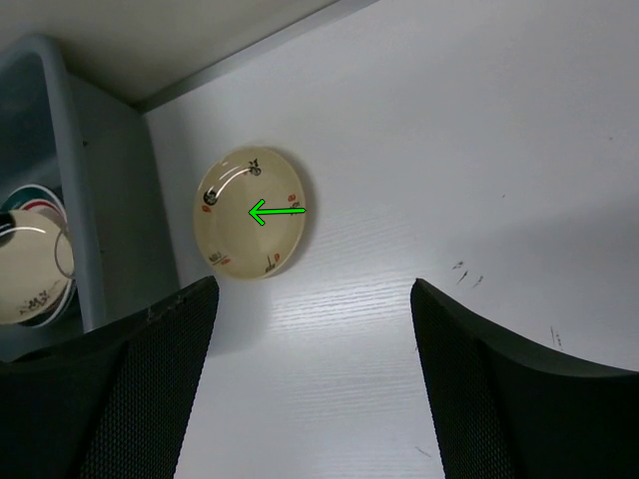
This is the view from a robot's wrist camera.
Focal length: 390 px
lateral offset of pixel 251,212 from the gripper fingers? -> Left 8.5 cm
